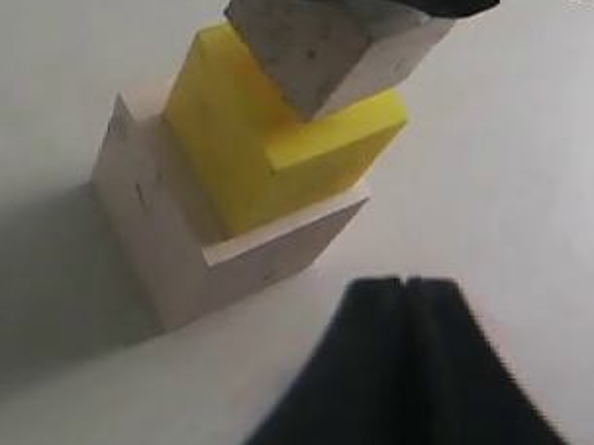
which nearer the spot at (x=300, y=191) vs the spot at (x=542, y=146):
The spot at (x=300, y=191)
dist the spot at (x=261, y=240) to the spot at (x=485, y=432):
304 millimeters
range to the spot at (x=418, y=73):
548 millimeters
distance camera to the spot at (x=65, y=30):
490 millimeters
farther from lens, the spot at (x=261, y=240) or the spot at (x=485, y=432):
The spot at (x=261, y=240)
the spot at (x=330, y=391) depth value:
91 millimeters
